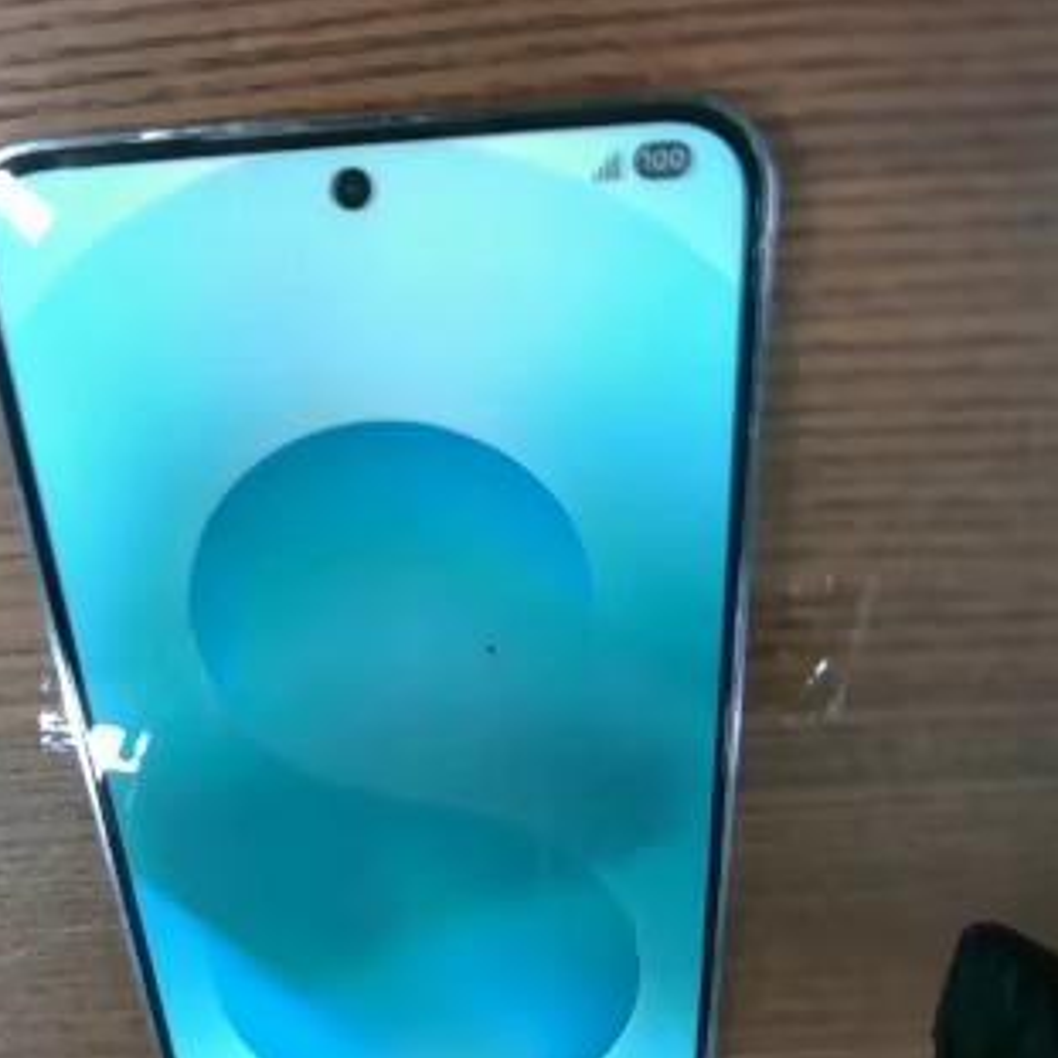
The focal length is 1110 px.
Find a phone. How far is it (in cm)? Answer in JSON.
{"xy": [375, 335], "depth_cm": 9.9}
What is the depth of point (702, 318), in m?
0.10
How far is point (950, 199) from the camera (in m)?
0.10
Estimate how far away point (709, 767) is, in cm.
11.9
